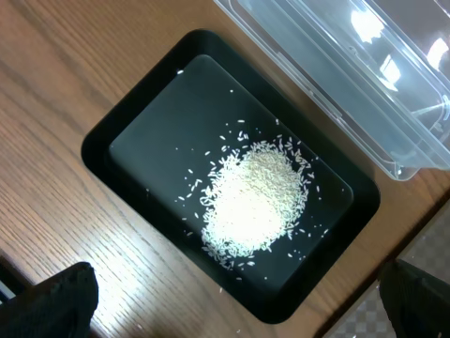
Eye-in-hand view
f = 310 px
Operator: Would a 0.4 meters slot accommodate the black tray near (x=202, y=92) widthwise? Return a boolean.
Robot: True
